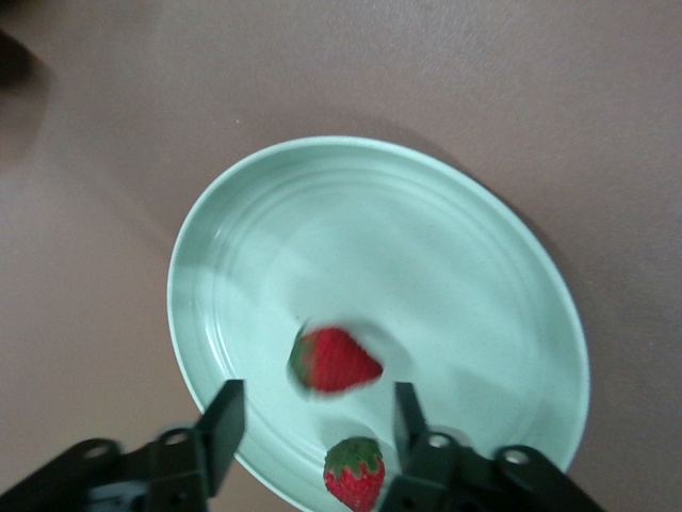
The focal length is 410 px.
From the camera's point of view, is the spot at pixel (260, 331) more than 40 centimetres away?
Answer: Nope
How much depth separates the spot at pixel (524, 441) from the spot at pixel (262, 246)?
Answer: The spot at pixel (262, 246) sits 3.3 centimetres further back.
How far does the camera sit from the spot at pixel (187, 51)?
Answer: Depth: 20.1 centimetres.
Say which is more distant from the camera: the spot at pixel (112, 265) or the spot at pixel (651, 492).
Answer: It would be the spot at pixel (112, 265).
